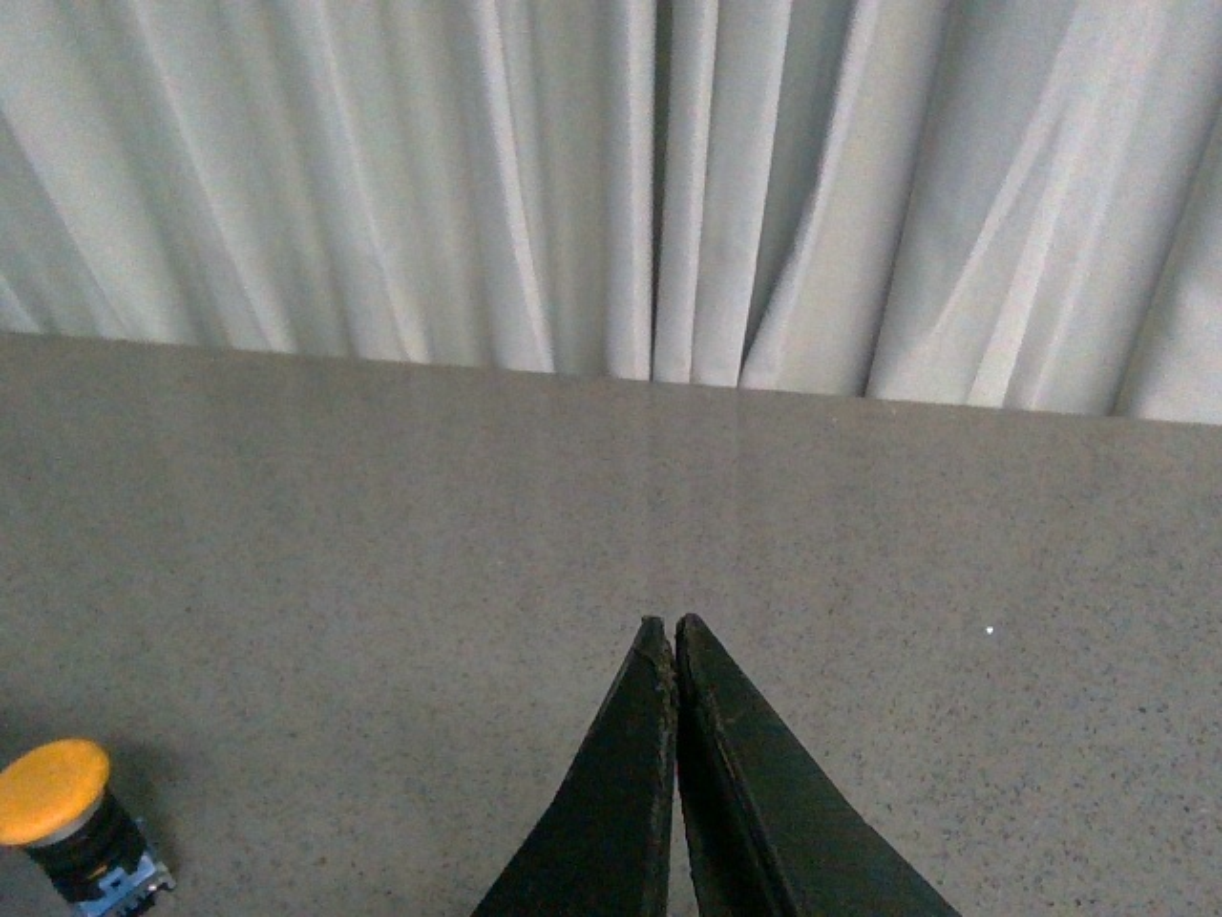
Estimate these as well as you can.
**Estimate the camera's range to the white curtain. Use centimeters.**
48

